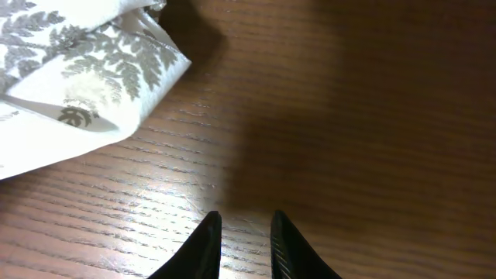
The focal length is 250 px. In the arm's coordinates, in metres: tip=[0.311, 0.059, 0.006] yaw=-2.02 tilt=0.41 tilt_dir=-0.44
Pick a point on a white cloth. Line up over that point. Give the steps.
White cloth: at (94, 63)
Where the gripper would land: (245, 214)
Gap right in the picture ≈ -0.053 m
Gap up in the picture ≈ 0.061 m
Picture right, in the arm's axes = (cos(yaw), sin(yaw)) = (cos(-2.02), sin(-2.02)) = (-0.434, -0.901)
Picture up, in the arm's axes = (-sin(yaw), cos(yaw)) = (0.901, -0.434)
Move = gap right × picture right + gap up × picture up = -0.053 × (-0.434, -0.901) + 0.061 × (0.901, -0.434) = (0.078, 0.021) m
Goal = tip + move = (0.311, 0.059) + (0.078, 0.021) = (0.389, 0.080) m
Length of the move = √(0.078² + 0.021²) = 0.081 m
Lined up before the move (within 0.02 m)? 0.081 ≥ 0.02, so no
